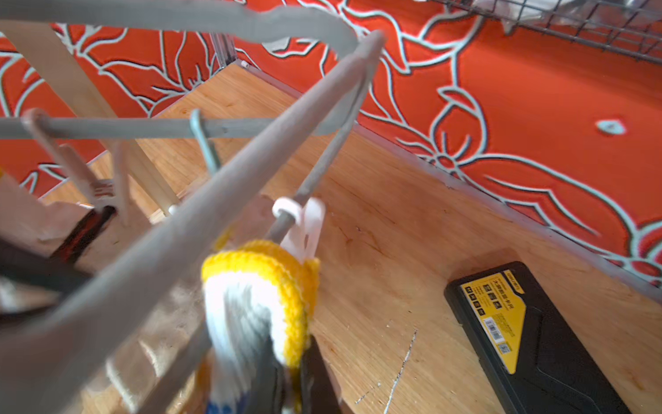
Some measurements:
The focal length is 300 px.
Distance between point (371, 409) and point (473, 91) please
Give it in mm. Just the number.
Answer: 344
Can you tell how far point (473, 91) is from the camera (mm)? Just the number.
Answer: 373
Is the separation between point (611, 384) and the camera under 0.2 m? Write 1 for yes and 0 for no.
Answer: 0
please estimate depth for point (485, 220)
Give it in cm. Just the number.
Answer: 41.7
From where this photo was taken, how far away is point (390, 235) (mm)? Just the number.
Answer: 407
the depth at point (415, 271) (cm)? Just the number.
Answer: 38.3
